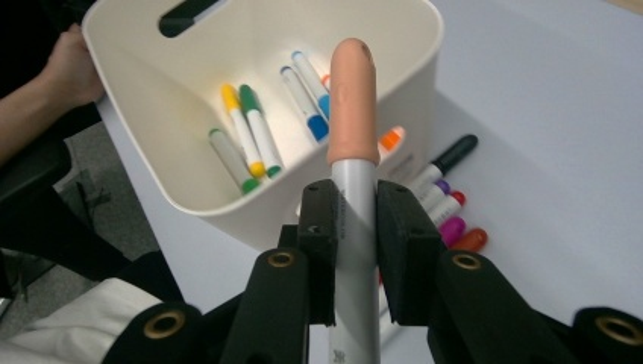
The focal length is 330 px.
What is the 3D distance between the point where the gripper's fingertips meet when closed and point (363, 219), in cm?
1.8

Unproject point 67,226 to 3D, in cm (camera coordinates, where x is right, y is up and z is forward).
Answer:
(-36.0, -6.1, 46.4)

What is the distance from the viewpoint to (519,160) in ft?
0.901

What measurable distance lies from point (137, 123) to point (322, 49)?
21.7cm

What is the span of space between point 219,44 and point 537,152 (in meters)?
0.326

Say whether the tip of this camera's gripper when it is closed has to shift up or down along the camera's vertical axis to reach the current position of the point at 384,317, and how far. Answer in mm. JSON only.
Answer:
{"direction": "down", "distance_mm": 89}

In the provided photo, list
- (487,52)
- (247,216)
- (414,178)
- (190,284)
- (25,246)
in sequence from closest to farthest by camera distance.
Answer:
(247,216) < (414,178) < (190,284) < (487,52) < (25,246)

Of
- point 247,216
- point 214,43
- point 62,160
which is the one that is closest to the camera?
point 247,216

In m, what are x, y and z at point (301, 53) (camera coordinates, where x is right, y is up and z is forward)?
(-0.022, 0.148, 0.375)

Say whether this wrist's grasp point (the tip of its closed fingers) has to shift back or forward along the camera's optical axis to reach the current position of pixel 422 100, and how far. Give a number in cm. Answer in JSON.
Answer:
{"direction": "forward", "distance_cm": 7.5}

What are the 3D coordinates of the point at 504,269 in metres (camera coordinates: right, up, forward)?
(0.136, -0.064, 0.243)

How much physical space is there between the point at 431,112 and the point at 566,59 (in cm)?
19.3

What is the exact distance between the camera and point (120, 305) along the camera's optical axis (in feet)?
1.271

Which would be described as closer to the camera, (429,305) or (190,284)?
(429,305)

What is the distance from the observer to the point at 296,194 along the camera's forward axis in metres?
0.175

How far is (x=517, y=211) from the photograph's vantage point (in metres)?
0.257

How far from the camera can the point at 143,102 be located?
0.850 feet

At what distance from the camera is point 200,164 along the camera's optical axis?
27.5 centimetres

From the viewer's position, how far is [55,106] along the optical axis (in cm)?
39.6

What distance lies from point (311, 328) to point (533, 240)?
182 mm

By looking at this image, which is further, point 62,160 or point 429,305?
point 62,160

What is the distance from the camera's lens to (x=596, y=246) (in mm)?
235

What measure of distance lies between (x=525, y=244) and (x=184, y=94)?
35.4cm

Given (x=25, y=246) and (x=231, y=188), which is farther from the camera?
(x=25, y=246)

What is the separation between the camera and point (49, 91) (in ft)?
1.262

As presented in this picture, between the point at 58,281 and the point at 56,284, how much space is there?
1.1cm

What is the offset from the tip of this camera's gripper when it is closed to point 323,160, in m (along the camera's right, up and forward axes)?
(-0.007, 0.020, 0.052)
